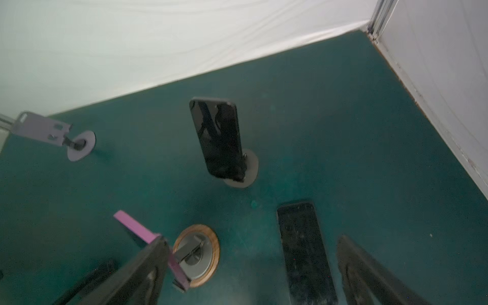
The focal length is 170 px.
Along the line the hand is pointing, how far ahead of the fingertips does the wood-rimmed stand at pixel (196, 255) lie? (Unit: cm) 13.6
Q: lateral offset of the wood-rimmed stand at pixel (196, 255) from the end effector's fingertips. (Unit: cm) Count left as positive. 9.7
From the gripper's perspective, how far above or below its aim is the wood-rimmed stand at pixel (196, 255)? (Unit: cm) Count down as positive. 21.6
